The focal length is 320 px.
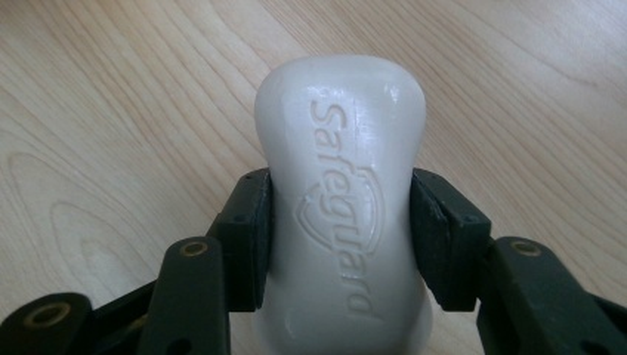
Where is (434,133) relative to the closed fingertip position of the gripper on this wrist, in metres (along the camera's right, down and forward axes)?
(0.047, -0.027, 0.036)

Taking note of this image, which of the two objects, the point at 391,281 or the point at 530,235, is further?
the point at 530,235

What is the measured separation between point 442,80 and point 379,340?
0.126 meters

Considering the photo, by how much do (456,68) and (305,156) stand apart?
0.394ft

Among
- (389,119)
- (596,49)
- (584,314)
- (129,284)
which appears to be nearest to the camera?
(584,314)

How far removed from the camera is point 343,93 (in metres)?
0.068

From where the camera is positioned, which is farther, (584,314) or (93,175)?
(93,175)

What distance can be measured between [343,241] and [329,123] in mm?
25

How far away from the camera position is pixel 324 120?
0.224ft

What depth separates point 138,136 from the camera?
0.475 ft

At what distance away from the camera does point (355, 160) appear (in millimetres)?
69

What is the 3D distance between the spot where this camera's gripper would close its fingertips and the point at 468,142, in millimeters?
76

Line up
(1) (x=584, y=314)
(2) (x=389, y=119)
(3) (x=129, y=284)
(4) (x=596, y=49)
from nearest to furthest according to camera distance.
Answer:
(1) (x=584, y=314)
(2) (x=389, y=119)
(3) (x=129, y=284)
(4) (x=596, y=49)

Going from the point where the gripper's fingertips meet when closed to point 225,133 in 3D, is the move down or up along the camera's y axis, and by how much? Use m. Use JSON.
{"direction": "up", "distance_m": 0.026}

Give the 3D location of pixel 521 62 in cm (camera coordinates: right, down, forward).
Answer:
(10.2, -5.6, 15.5)

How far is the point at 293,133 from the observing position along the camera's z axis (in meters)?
0.069

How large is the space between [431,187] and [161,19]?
148 mm

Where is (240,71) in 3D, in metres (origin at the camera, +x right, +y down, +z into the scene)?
(-0.034, -0.049, 0.151)

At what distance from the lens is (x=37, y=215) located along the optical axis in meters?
0.139

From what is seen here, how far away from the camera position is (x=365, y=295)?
6.8 centimetres

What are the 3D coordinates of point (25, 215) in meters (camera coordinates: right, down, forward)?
(-0.125, 0.017, 0.138)

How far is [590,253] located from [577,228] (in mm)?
12

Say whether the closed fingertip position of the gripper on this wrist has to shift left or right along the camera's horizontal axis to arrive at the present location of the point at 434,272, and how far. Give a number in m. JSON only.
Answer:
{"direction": "right", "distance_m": 0.018}

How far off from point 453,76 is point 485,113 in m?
0.023

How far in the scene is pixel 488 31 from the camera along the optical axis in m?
0.157

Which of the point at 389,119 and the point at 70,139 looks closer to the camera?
the point at 389,119

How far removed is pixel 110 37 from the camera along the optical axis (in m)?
0.151
